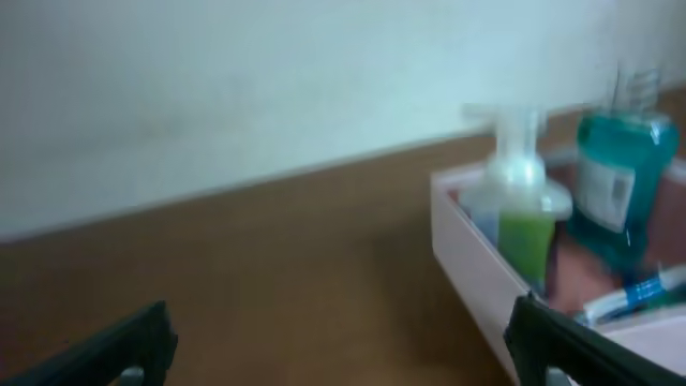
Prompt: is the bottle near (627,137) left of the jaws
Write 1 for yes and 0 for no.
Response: 0

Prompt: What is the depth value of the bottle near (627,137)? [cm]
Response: Approx. 27.8 cm.

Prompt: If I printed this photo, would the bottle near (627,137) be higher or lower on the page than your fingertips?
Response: Higher.

